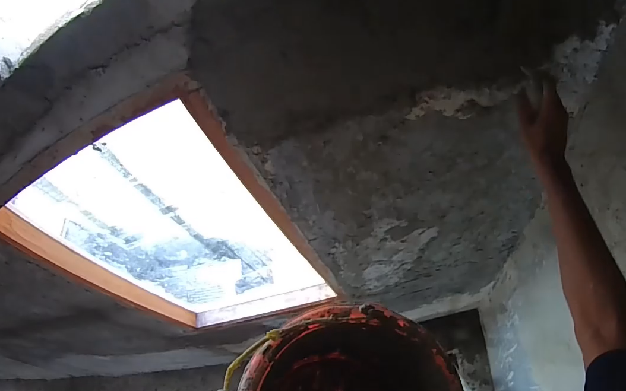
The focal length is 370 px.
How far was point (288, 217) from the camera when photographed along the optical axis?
86.2 cm

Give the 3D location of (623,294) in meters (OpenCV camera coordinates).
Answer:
(0.343, 0.105, 0.289)

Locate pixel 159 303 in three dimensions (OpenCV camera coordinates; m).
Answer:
(-0.613, 0.383, 1.284)

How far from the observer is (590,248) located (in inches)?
13.40

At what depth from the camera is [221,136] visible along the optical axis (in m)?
0.608

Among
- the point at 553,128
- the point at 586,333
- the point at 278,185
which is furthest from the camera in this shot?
the point at 278,185

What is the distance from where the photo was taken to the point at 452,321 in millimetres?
2154

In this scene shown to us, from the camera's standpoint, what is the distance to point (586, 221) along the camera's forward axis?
37.1 cm

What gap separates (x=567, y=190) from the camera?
402mm

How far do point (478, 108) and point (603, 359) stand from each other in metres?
0.492

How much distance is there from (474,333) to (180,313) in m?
1.753

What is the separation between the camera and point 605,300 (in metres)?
0.295

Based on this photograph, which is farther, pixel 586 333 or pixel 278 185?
pixel 278 185

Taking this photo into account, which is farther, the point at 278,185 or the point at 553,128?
the point at 278,185

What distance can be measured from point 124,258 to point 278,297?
2.383ft

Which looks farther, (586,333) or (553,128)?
(553,128)

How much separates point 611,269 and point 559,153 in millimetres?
187

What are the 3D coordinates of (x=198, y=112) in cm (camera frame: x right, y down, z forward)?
(-18.7, -13.4, 55.9)

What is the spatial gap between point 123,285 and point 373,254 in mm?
904

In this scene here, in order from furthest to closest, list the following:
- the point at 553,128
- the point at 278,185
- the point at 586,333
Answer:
the point at 278,185 → the point at 553,128 → the point at 586,333

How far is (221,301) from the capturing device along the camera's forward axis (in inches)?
58.65

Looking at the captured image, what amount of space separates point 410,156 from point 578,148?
394 mm

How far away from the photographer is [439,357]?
0.431 meters
